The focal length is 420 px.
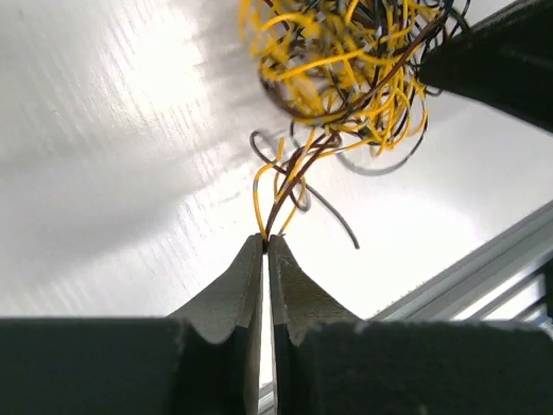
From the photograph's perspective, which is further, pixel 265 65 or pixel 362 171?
pixel 362 171

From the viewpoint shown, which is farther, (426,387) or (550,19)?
(550,19)

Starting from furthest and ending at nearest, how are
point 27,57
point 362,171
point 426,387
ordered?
point 362,171
point 27,57
point 426,387

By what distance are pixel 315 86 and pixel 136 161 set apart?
0.083 meters

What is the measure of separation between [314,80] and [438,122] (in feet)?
0.313

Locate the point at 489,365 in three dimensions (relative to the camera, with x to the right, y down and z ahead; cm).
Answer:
(1.6, 1.2, 3.1)

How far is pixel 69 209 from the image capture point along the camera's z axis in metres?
0.166

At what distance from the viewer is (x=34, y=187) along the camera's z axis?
6.24 inches

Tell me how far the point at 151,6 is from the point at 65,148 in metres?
0.064

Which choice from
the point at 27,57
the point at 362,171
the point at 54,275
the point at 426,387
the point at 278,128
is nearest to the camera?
the point at 426,387

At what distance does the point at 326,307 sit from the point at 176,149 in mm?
117

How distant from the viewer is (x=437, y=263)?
0.273 meters

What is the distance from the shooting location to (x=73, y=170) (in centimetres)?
16.3

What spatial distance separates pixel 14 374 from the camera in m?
0.030

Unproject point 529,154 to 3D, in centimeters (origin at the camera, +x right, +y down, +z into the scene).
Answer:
(17.0, -3.6, 28.4)

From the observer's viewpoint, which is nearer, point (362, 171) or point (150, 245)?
point (150, 245)

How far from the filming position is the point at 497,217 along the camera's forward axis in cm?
28.7

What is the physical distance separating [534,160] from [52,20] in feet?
0.972

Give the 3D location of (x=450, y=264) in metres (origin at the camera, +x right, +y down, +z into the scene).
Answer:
(0.113, 0.038, 0.279)

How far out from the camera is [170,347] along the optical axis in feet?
0.104

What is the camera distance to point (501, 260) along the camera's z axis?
0.304 meters

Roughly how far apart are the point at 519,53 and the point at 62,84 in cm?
17.4

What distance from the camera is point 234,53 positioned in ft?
0.583
